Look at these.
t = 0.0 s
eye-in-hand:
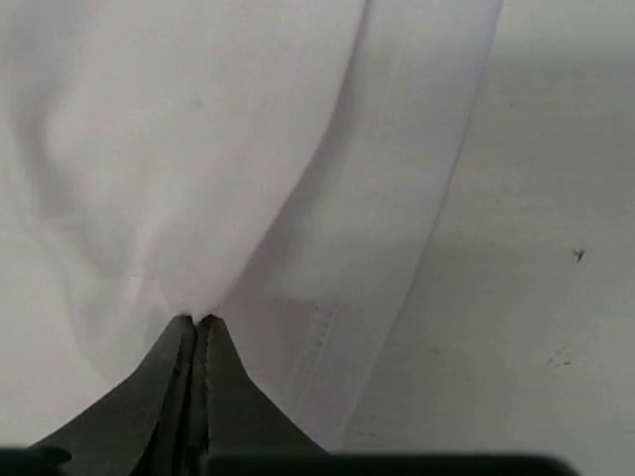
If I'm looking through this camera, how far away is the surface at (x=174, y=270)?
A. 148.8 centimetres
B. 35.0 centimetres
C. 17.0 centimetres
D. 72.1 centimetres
C. 17.0 centimetres
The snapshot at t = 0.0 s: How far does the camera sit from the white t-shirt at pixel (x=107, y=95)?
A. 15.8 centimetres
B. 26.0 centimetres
A. 15.8 centimetres
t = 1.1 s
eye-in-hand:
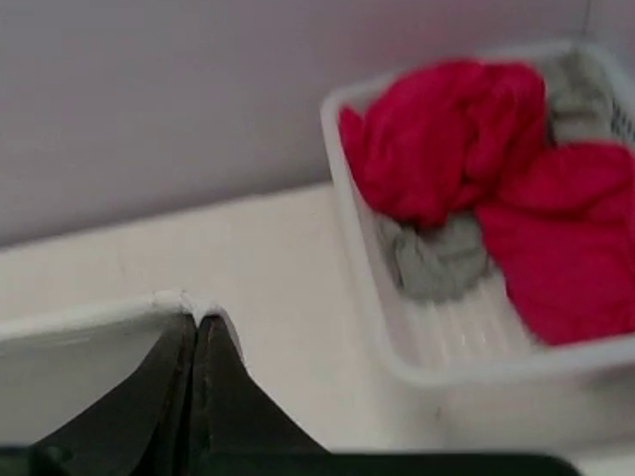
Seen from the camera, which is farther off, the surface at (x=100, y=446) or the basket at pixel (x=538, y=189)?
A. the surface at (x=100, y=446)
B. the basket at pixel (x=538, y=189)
B. the basket at pixel (x=538, y=189)
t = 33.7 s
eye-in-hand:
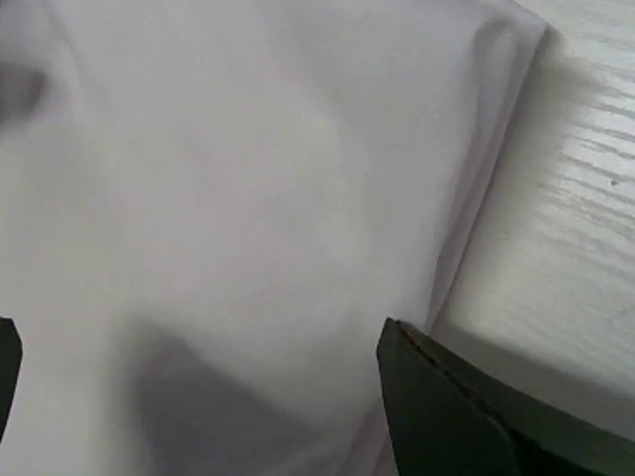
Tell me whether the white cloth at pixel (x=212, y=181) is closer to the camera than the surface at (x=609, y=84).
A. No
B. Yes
A. No
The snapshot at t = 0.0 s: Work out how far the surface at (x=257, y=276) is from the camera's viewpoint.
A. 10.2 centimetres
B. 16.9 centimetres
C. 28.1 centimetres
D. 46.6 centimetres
B. 16.9 centimetres
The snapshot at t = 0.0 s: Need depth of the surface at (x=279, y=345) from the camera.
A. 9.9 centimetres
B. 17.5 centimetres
B. 17.5 centimetres
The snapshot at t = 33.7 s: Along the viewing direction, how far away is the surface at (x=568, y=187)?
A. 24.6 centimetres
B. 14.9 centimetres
B. 14.9 centimetres
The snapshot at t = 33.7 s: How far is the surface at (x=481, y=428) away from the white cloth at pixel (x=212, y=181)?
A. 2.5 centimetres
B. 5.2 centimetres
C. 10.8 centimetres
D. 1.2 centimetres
C. 10.8 centimetres
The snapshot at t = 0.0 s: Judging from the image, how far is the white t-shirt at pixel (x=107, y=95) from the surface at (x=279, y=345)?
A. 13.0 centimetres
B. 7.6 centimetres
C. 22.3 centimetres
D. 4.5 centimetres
B. 7.6 centimetres
